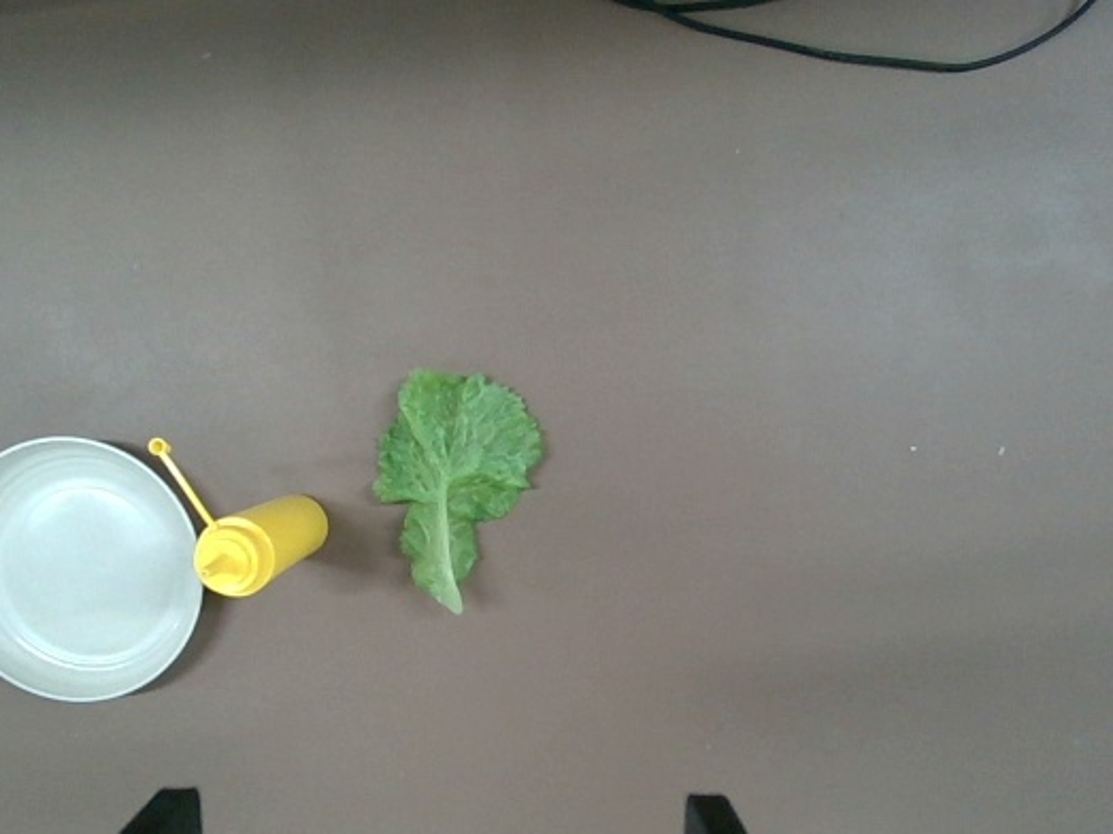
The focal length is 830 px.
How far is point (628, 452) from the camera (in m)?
0.61
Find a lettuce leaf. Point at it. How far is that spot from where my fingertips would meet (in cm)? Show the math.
Where the fingertips would meet: at (451, 814), depth: about 16.4 cm
Lettuce leaf: at (460, 452), depth: about 59.0 cm
Forward = object depth - fingertip depth = 59.0 - 16.4 = 42.6 cm
Right of the fingertips: about -2.1 cm
Down from the fingertips: about -10.4 cm
Distance = sqrt(forward^2 + right^2 + down^2) = sqrt(42.6^2 + (-2.1)^2 + (-10.4)^2) = 43.9 cm
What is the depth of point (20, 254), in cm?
60.3
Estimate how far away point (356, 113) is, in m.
0.58
